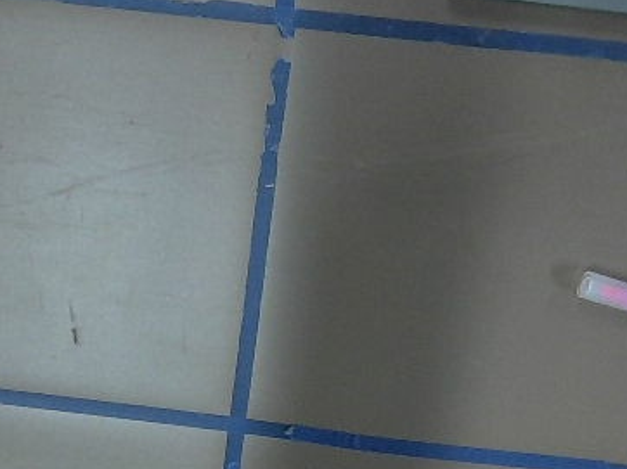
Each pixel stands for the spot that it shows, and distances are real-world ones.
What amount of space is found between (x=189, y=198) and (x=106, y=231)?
5.2 centimetres

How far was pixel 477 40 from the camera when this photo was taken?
43.6 centimetres

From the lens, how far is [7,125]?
43.7cm

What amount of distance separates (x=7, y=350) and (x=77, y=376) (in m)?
0.045

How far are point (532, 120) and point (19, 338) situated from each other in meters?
0.318

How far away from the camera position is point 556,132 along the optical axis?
0.449m

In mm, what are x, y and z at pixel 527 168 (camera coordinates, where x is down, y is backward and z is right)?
(-36, -453, 116)

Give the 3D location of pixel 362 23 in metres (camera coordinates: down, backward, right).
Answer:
(-0.112, -0.431, 0.026)

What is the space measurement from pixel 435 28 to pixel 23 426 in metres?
0.335

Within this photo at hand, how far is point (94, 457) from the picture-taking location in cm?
48.4

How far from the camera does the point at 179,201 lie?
0.450 meters

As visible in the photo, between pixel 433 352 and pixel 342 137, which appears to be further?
pixel 433 352

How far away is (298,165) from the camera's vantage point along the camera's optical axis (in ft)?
1.469

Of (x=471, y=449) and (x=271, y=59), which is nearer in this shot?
(x=271, y=59)

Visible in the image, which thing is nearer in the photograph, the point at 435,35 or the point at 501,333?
the point at 435,35

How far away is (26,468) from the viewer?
0.484 metres

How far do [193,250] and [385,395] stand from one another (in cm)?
14.3

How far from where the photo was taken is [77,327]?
1.525 feet

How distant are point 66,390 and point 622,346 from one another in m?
0.327

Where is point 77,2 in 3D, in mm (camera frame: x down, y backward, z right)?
(-125, -424, -127)

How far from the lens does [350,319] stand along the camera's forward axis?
0.469 metres
